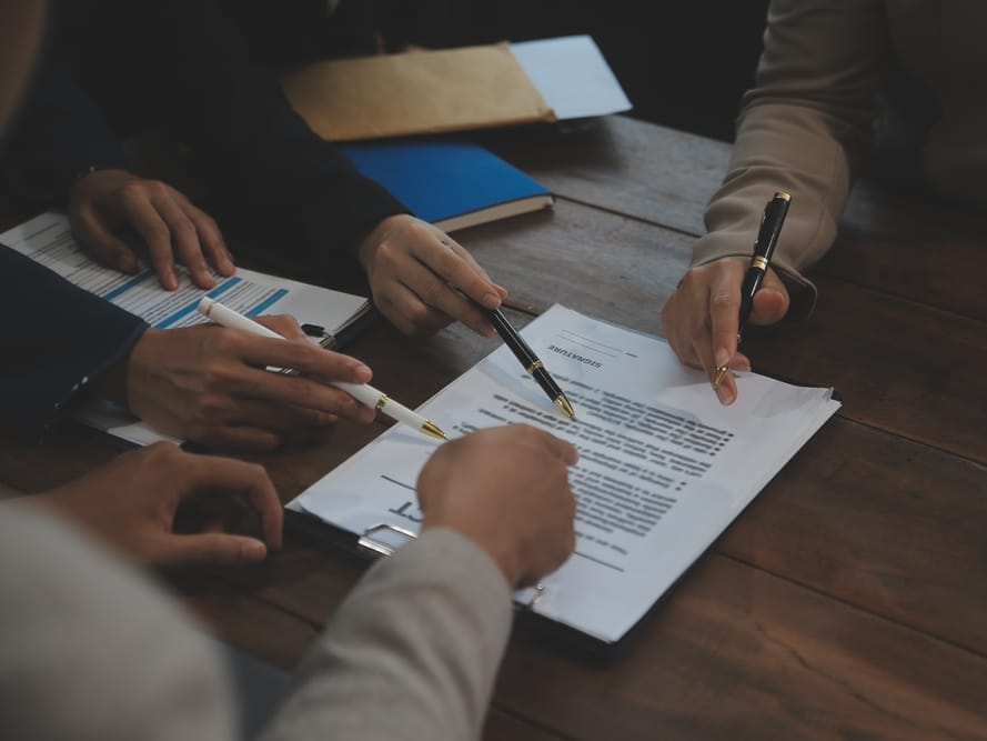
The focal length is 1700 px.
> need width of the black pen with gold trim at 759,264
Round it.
0.01 m
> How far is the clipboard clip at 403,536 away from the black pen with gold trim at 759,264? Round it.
0.31 m
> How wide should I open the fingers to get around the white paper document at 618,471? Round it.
0.18 m
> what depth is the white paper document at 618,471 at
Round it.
0.95 m
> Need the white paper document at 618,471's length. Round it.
0.31 m
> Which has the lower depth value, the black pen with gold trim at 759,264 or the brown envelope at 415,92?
the black pen with gold trim
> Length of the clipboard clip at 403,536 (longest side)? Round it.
0.10 m
